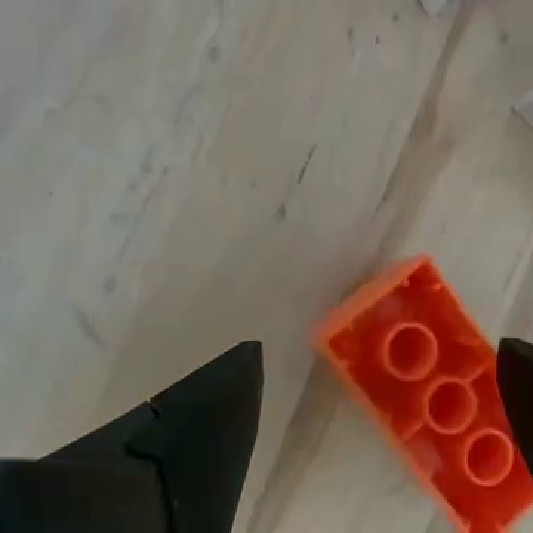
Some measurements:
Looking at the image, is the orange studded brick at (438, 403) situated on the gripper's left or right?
Right
